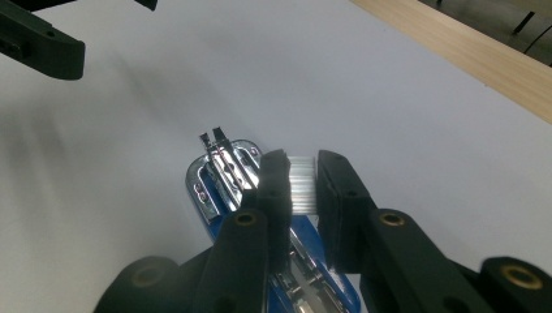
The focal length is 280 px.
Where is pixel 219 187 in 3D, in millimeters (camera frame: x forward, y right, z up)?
(174, -35, -19)

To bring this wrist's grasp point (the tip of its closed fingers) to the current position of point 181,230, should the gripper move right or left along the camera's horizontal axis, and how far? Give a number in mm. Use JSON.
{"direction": "left", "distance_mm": 70}

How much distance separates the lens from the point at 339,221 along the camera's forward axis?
0.075m

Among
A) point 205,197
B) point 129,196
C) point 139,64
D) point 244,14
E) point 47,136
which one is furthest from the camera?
point 244,14

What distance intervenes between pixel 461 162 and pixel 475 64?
15.8 cm

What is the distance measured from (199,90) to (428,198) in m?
0.206

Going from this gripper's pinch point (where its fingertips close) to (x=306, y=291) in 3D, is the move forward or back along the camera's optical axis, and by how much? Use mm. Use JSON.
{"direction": "forward", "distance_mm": 18}

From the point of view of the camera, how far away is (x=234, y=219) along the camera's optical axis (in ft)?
0.228

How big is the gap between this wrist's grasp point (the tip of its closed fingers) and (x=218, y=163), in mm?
81

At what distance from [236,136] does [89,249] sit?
124 millimetres

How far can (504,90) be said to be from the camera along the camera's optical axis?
27.2 centimetres

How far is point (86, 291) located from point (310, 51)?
0.264 m

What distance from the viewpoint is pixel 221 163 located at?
18.0cm

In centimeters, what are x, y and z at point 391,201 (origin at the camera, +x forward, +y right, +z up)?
(18.8, 7.7, -3.0)

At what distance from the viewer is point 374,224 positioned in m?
0.067

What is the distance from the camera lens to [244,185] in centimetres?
17.0

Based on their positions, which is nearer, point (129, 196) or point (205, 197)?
point (205, 197)

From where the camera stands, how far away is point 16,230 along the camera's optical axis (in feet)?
0.617

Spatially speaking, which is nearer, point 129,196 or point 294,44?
point 129,196

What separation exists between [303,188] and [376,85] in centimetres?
19.2

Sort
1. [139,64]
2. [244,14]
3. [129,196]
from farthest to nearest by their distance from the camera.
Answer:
[244,14], [139,64], [129,196]

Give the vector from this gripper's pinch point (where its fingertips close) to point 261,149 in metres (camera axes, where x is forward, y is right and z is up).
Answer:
(0.105, -0.020, 0.012)

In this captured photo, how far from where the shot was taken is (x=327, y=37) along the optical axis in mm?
297

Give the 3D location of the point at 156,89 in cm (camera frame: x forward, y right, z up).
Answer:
(26.3, -11.1, 6.2)

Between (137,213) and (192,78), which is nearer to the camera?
(137,213)

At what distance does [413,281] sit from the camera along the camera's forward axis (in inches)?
1.96

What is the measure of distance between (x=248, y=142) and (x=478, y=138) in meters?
0.174
